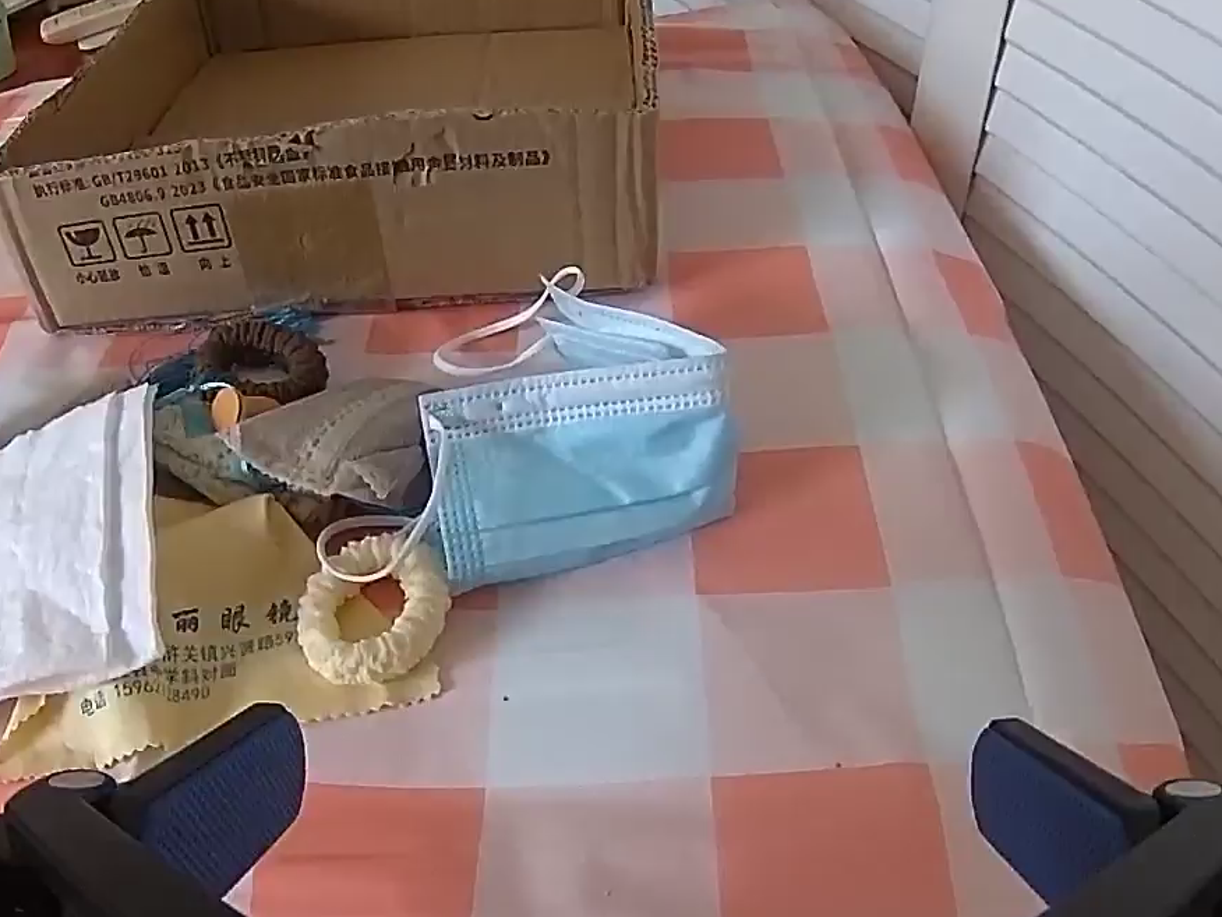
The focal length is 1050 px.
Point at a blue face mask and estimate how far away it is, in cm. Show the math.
Pixel: (610, 451)
Endpoints: (427, 447), (725, 387)
Size in pixels = √((725 - 427)² + (447 - 387)²) = 304 px
True size ≈ 8.3 cm
Distance from the camera = focal length × true size / size in pixels = 1050 × 8.3 / 304 = 28.7 cm
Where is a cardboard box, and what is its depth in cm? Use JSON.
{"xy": [416, 117], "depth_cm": 32.2}
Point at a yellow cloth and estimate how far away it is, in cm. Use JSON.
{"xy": [239, 565], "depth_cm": 28.1}
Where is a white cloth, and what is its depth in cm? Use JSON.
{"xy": [29, 584], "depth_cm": 26.0}
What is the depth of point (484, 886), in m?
0.232
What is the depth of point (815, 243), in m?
0.410
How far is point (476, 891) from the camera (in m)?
0.230
